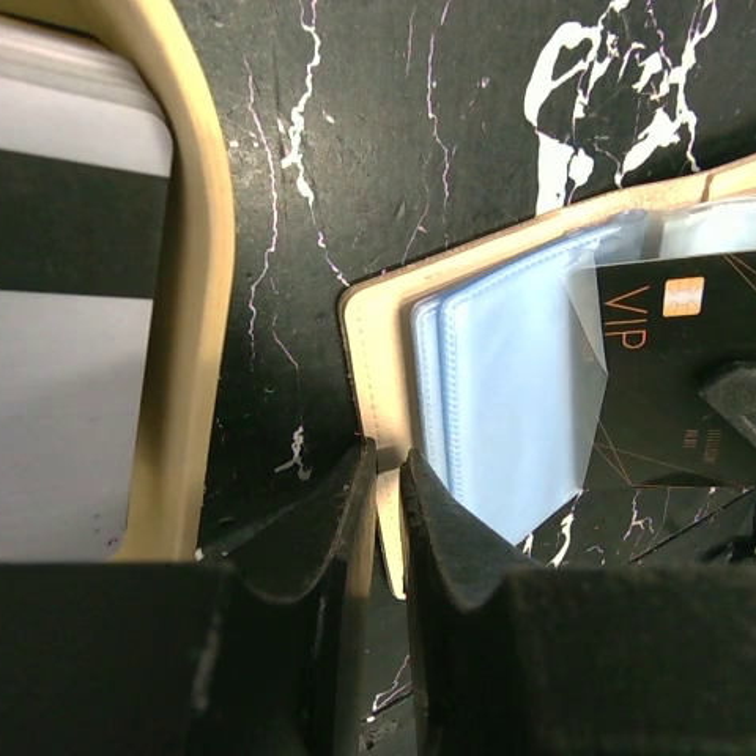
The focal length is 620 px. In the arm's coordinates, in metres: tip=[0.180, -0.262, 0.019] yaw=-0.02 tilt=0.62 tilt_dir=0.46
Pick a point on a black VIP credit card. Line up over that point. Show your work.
Black VIP credit card: pixel (685, 315)
Spot straight below the gripper: (381, 456)
Gap right in the image: about 0.076 m
Gap up in the image: about 0.027 m
Image right, in the arm's axes = (cos(yaw), sin(yaw)) = (cos(-0.02), sin(-0.02)) = (1.000, -0.020)
Image up, in the arm's axes = (-sin(yaw), cos(yaw)) = (0.020, 1.000)
Move = gap right * image right + gap up * image up = 0.076 * (1.000, -0.020) + 0.027 * (0.020, 1.000) = (0.077, 0.025) m
New position = tip + move = (0.180, -0.262) + (0.077, 0.025) = (0.257, -0.237) m
Length of the move = sqrt(0.077^2 + 0.025^2) = 0.081 m
Lined up before the move (within 0.02 m)? 0.081 >= 0.02, so no
